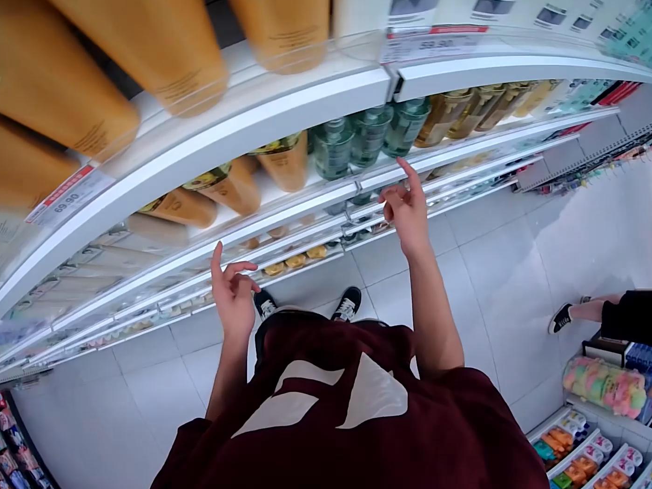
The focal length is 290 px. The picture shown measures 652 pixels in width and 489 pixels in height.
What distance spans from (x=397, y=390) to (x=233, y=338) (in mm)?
258

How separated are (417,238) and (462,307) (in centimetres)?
130.2

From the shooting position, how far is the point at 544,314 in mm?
1425

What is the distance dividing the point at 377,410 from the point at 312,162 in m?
0.41

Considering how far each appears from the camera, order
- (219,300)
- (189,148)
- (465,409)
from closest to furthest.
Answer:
(189,148)
(465,409)
(219,300)

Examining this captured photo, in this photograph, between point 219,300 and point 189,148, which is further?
point 219,300

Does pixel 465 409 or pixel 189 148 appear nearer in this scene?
pixel 189 148

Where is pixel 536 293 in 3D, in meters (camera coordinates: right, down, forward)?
(1.339, 0.298, 1.432)

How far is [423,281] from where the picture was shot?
0.43 meters

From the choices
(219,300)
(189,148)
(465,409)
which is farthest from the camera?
(219,300)

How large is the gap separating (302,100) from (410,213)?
279mm

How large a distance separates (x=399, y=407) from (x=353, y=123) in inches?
14.42

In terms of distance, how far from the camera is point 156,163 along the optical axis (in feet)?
0.63

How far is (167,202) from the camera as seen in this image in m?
0.34

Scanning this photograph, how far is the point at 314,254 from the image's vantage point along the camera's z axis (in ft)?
3.99

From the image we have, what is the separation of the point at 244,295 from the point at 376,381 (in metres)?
0.23

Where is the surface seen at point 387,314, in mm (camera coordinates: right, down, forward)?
(332, 373, 1476)

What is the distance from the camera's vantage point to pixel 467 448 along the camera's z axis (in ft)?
0.64

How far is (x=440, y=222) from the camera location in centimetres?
150.4

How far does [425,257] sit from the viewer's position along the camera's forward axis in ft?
1.40

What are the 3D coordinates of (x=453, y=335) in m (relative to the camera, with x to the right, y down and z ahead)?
(0.210, 0.147, 0.417)

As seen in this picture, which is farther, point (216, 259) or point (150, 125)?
point (216, 259)

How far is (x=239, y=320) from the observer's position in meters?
0.41
